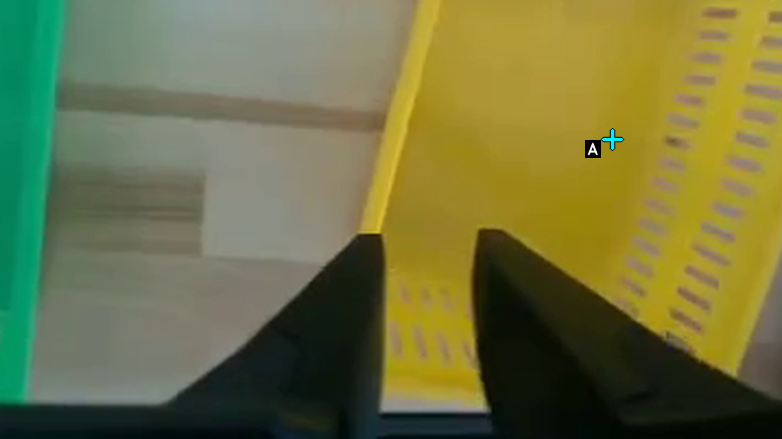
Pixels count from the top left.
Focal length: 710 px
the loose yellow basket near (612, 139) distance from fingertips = 16 cm
